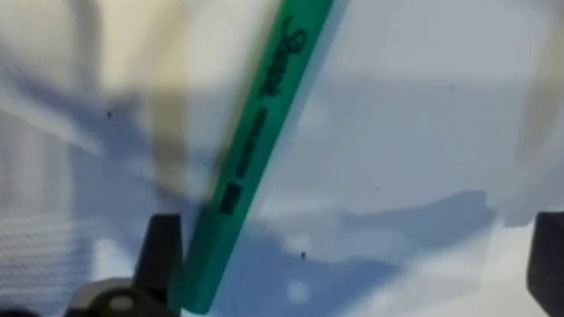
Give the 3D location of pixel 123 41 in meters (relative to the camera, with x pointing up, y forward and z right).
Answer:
(0.027, 0.147, -0.037)

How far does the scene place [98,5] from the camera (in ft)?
0.469

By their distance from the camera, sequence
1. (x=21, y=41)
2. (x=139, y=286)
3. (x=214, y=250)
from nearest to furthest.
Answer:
(x=139, y=286) → (x=21, y=41) → (x=214, y=250)

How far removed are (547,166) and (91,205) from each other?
0.401 ft

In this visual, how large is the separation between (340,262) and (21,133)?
9.2cm

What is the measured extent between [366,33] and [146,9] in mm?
52

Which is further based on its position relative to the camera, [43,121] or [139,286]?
[43,121]

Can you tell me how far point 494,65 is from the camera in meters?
0.166

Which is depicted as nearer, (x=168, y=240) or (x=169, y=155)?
(x=168, y=240)

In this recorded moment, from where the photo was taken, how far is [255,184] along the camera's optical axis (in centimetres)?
16.3

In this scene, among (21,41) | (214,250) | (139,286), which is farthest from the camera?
(214,250)

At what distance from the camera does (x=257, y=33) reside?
152mm

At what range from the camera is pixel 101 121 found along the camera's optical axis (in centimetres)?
15.4

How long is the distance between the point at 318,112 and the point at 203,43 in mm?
34

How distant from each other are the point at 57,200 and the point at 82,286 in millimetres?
24

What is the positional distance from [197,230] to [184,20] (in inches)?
2.16

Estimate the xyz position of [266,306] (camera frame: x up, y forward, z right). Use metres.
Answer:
(-0.043, 0.185, -0.005)

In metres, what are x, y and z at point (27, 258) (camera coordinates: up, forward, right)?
(-0.026, 0.166, -0.067)

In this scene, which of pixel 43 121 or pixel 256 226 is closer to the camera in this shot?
pixel 43 121

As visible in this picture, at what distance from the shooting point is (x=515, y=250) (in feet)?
0.627

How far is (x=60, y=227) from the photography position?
16.3cm

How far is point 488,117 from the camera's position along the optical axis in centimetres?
17.2

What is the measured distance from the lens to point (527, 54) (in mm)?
167
